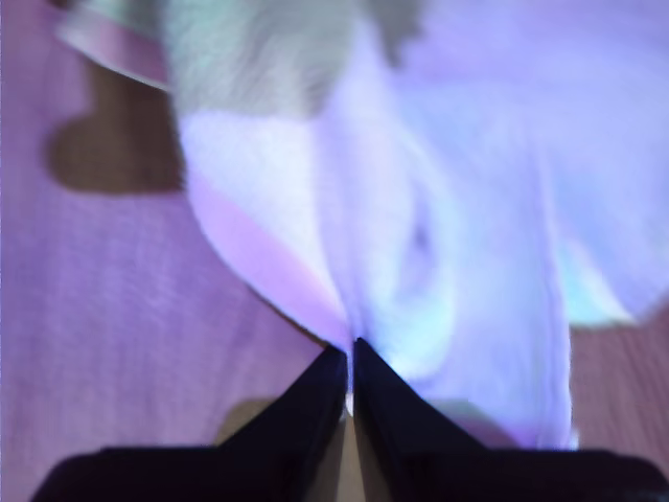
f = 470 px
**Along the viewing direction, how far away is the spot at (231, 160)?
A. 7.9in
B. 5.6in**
B.

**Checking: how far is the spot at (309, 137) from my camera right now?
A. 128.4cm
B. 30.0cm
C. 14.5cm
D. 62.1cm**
C.

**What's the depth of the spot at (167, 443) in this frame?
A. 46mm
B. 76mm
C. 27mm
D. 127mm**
D.

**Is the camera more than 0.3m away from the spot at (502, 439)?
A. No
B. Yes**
A.

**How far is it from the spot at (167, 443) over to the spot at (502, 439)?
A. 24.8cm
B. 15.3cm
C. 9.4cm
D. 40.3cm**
C.

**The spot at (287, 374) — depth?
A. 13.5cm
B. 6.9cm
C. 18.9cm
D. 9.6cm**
A.

